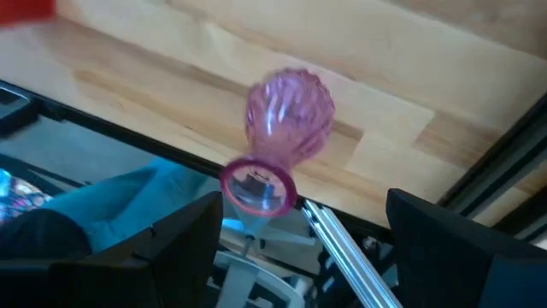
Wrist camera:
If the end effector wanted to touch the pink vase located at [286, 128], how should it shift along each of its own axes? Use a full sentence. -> Reaching the pink vase located at [286, 128] means the fingers travel 6 millimetres left, 14 millimetres up and 53 millimetres forward.
